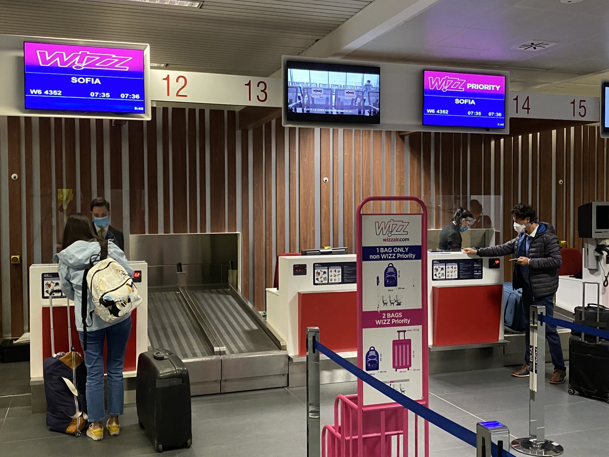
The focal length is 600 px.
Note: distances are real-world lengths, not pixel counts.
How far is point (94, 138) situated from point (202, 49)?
6.93 feet

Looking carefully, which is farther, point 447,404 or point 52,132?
point 52,132

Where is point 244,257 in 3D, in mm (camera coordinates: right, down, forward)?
(-883, 419, 8847)

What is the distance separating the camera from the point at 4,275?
7738mm

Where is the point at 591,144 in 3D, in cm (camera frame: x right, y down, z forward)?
(511, -149, 1077)

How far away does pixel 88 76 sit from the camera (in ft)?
15.9

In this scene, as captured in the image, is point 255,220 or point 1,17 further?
point 255,220

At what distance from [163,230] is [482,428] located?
6970 millimetres

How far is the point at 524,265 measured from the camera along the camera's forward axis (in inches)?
233

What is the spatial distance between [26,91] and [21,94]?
106mm

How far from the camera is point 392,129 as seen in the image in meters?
5.76

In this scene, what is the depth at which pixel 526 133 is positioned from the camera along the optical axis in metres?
8.82

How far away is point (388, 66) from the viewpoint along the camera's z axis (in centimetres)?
567

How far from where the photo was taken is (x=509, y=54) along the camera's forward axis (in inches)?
272

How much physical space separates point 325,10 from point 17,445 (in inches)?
175

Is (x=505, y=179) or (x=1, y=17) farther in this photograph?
(x=505, y=179)

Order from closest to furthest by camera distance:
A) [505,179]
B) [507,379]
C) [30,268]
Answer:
[30,268] → [507,379] → [505,179]

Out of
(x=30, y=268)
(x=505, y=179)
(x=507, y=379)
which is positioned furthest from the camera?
(x=505, y=179)

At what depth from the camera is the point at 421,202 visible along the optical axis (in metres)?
3.58

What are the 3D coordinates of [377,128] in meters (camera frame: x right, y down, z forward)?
(0.68, -0.94, 5.68)

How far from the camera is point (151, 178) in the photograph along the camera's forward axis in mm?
8345

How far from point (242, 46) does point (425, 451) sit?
16.4 ft

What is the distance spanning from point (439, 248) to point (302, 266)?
1.73 meters
